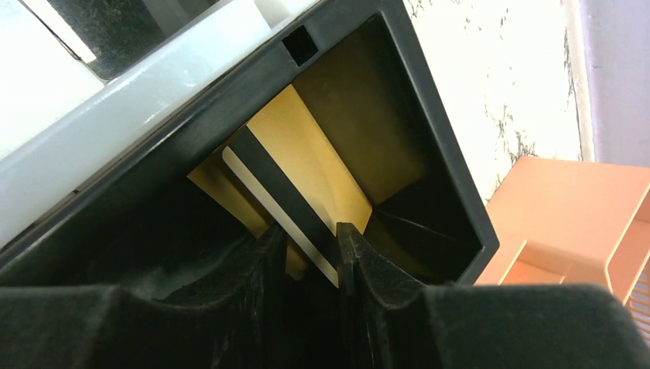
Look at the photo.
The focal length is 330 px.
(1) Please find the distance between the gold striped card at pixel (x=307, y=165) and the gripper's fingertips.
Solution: 30mm.
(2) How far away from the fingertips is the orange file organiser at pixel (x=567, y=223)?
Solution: 185mm.
